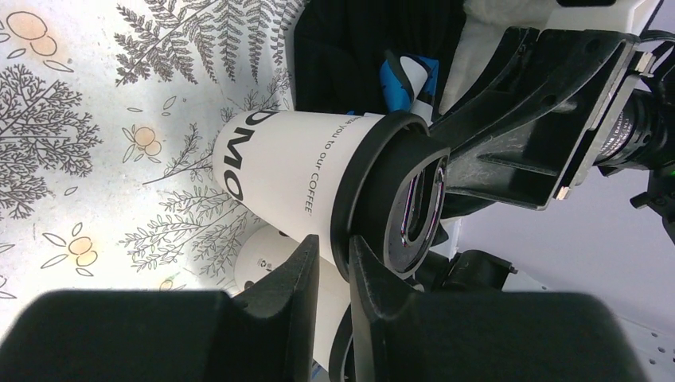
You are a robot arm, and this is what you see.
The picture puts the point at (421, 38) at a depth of 27.0 cm.
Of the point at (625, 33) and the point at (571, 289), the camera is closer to the point at (625, 33).
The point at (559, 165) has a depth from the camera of 20.1 cm.
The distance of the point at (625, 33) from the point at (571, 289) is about 71.0 cm.
